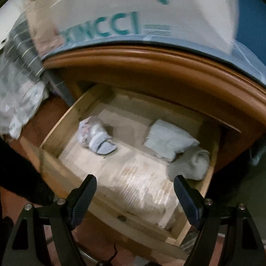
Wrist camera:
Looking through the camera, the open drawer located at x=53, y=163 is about 22 cm away.
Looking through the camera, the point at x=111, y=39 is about 12 cm away.
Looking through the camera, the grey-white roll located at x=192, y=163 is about 18 cm away.
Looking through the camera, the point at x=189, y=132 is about 29 cm away.
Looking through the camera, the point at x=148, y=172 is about 26 cm away.
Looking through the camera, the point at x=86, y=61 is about 15 cm away.
